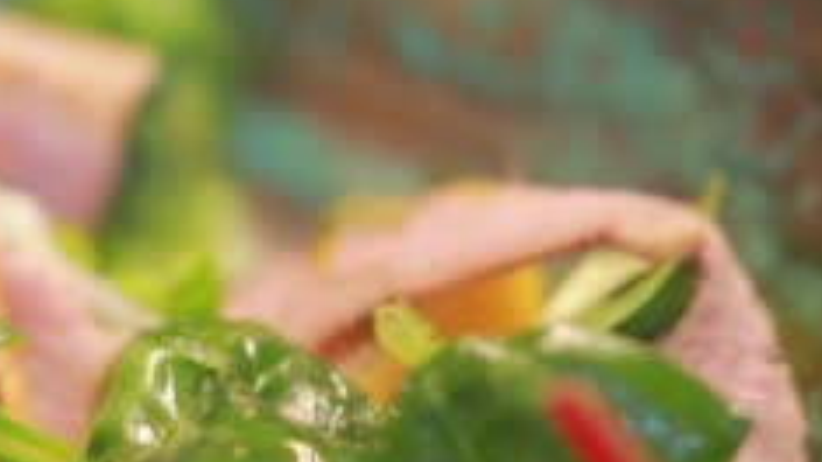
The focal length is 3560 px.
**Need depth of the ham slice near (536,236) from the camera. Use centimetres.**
Estimated at 31.5 cm.

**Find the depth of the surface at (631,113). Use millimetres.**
The surface at (631,113) sits about 358 mm away.

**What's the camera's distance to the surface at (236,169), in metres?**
0.404 m or so.

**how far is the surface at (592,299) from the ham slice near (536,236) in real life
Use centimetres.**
~0.8 cm

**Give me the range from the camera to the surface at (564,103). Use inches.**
Somewhere near 14.5 in.

